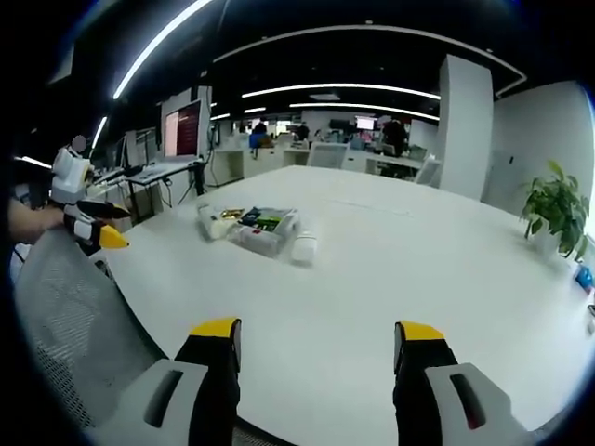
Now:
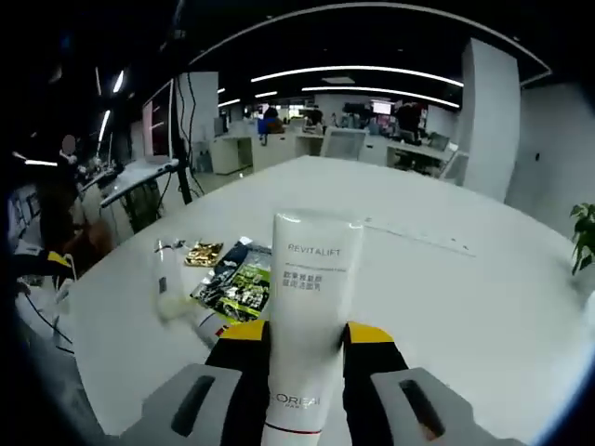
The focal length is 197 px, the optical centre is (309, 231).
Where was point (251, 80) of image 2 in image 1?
[242, 95]
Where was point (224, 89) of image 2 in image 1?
[216, 103]
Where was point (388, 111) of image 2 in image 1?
[371, 127]
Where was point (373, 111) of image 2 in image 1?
[357, 126]
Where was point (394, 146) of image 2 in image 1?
[375, 158]
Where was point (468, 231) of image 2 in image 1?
[416, 207]
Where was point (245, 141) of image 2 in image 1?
[236, 155]
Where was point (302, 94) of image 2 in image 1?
[290, 110]
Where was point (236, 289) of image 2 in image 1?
[258, 224]
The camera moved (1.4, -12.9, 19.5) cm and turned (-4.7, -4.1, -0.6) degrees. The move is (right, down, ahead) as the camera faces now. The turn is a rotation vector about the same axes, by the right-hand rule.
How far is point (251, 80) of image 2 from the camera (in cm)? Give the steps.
In image 1: (242, 95)
Lens distortion: too large to triangulate
Estimated depth ≈ 406.9 cm
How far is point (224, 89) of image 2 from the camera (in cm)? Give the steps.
In image 1: (216, 103)
Lens distortion: too large to triangulate
Estimated depth ≈ 387.7 cm
